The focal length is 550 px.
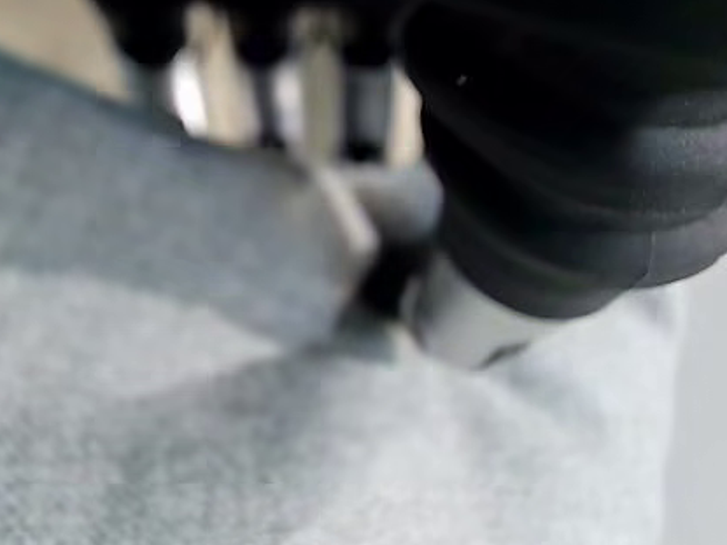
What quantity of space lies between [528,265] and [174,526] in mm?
54

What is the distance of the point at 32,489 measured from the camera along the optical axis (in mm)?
63

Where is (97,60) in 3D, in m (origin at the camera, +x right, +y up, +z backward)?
(-0.063, 0.050, -0.125)

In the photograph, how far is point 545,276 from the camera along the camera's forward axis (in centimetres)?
6.9

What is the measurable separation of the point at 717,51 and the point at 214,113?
0.083 meters

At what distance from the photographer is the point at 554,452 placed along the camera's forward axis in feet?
0.354

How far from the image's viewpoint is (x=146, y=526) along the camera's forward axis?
0.216 ft

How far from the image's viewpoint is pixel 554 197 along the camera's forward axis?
0.062 metres

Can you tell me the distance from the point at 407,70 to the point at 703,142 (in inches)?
1.33

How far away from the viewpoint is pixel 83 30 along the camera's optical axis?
0.127m

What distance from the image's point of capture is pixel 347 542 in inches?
3.01

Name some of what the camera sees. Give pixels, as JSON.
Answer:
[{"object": "grey cushion", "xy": [112, 477]}]

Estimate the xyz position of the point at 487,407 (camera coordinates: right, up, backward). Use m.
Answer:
(0.023, -0.025, -0.103)

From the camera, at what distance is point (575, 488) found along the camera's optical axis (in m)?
0.108
